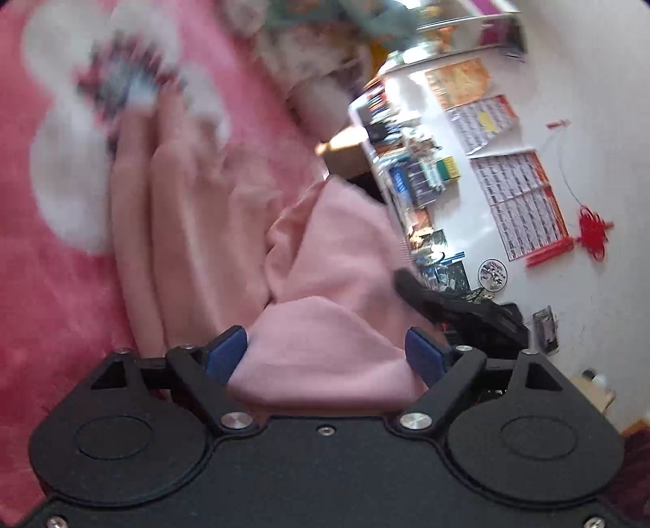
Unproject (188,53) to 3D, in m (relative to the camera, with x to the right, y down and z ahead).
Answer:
(-0.141, -0.214, 0.231)

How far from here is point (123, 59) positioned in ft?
0.472

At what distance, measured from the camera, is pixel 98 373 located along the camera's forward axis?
0.070 metres

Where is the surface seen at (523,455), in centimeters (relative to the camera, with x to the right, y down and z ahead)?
(4.0, 4.0, 4.3)

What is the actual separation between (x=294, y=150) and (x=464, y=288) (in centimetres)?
146.2

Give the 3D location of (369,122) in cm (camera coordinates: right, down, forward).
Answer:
(24.1, -78.6, 156.0)

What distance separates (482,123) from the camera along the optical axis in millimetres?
1616

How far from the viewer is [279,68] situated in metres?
0.468

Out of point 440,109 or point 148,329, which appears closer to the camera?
point 148,329

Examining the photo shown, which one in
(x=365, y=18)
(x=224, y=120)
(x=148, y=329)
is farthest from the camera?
(x=365, y=18)

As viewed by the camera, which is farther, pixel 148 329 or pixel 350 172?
pixel 350 172

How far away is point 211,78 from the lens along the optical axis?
27.1cm

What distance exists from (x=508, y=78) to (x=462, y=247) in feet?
4.237

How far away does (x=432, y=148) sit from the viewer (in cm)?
162.2

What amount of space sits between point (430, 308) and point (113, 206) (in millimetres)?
191

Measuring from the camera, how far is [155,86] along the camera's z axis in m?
0.180

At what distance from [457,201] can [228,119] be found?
165.4cm

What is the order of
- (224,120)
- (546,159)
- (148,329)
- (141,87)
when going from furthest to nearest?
(546,159), (224,120), (141,87), (148,329)

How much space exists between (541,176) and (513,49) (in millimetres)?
985

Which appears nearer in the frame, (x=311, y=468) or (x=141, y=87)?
(x=311, y=468)

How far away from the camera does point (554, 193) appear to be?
150.9 centimetres

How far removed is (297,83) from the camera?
47.9cm

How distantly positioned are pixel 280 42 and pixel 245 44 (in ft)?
0.230
